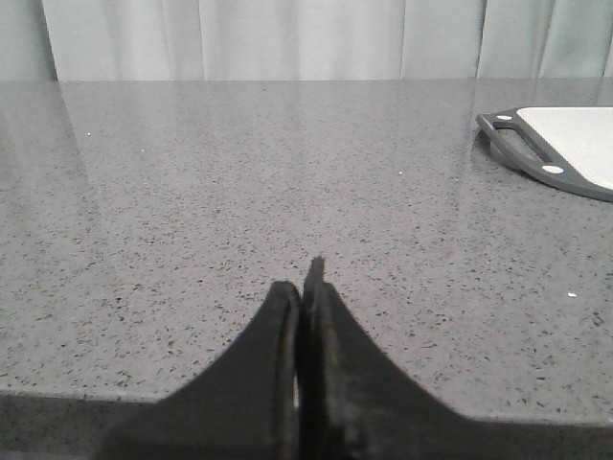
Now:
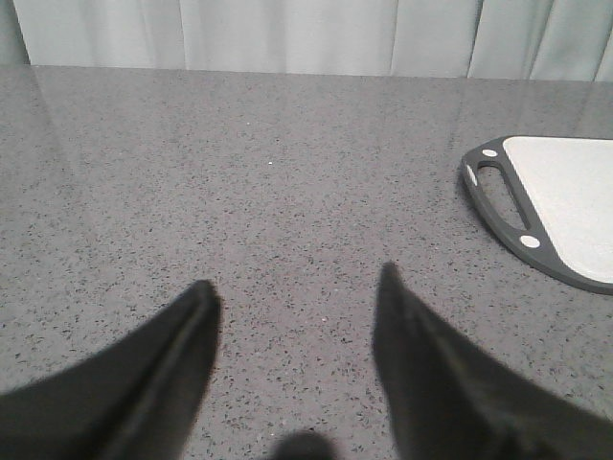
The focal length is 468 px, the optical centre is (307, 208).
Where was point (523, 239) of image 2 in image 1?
[546, 167]
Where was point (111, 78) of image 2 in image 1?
[133, 89]
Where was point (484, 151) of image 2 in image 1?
[498, 116]
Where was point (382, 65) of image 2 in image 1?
[392, 70]
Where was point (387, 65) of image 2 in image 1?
[397, 69]
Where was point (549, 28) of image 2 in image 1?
[553, 26]
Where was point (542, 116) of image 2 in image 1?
[555, 99]
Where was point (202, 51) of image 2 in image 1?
[220, 62]
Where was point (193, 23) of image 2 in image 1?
[212, 36]
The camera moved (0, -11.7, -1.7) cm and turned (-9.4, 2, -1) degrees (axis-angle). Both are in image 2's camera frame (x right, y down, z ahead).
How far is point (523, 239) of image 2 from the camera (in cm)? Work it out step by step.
Match in image 1: (546, 167)
Lens distortion: small
Corrected for the turn = (546, 167) rotated by (9.4, -2, 1) degrees = (533, 93)
Disparity in y = 93 - 239 = -146 px
Pixels from centre = 93 - 208 = -115 px
Depth = (focal length * move down - pixels from centre * move ahead) / disparity = (468 * (-11.7) - (-115) * (-1.7)) / (-146) = (-5475.6 - 195.5) / (-146) = -5671.1 / (-146) = 38.8 cm
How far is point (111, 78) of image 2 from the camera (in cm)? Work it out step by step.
Match in image 1: (133, 89)
Lens distortion: small
Corrected for the turn = (133, 89) rotated by (9.4, -2, 1) degrees = (106, -3)
Disparity in y = -3 - 78 = -81 px
Pixels from centre = -3 - 208 = -211 px
Depth = (focal length * move down - pixels from centre * move ahead) / disparity = (468 * (-11.7) - (-211) * (-1.7)) / (-81) = (-5475.6 - 358.7) / (-81) = -5834.3 / (-81) = 72.0 cm
